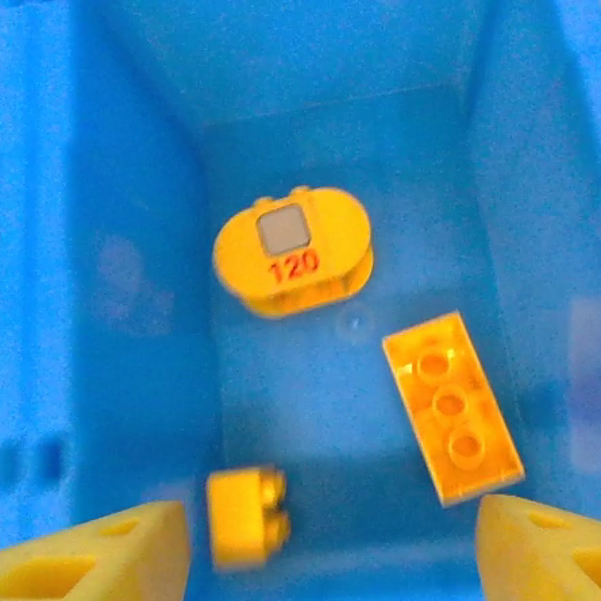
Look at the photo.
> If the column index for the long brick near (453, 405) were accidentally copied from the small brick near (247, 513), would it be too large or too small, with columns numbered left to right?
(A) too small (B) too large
A
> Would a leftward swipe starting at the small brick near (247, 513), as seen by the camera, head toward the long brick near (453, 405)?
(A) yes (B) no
B
